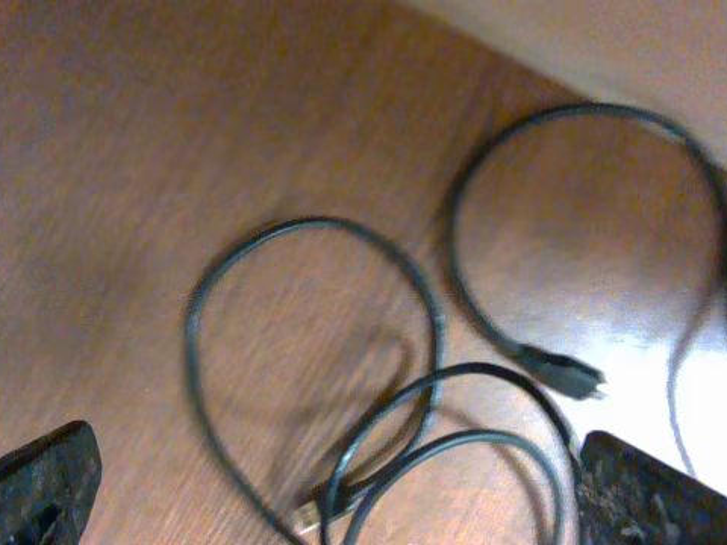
Operator: How far off is the point at [441, 94] from whoever took this picture? Reply in plain English.
Robot: It's roughly 27.7 centimetres from the lens.
Operator: Compute the depth of the point at [358, 226] in camera coordinates. Reply in plain English.
Robot: Approximately 27.0 centimetres.
Operator: how far between the point at [358, 226] and the point at [441, 94]
Reply in plain English.
Robot: It comes to 8.8 centimetres.
